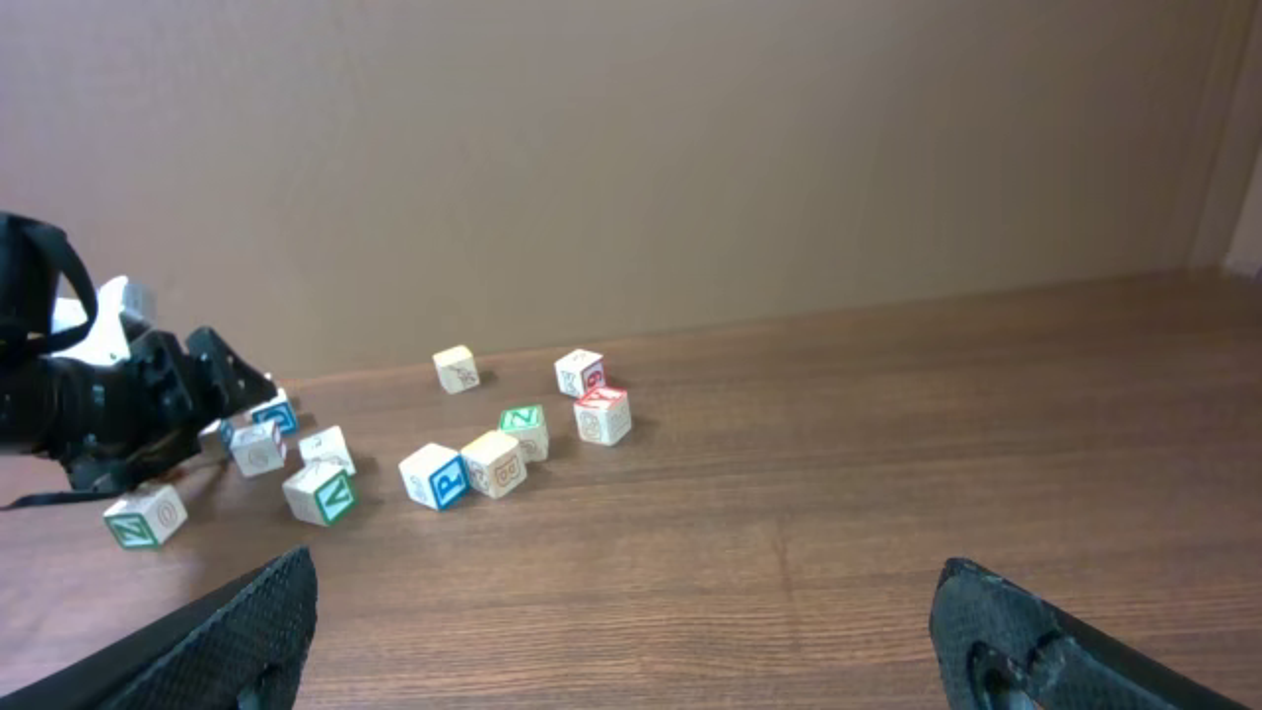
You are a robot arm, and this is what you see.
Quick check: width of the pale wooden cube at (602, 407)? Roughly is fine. approx. 0.04 m
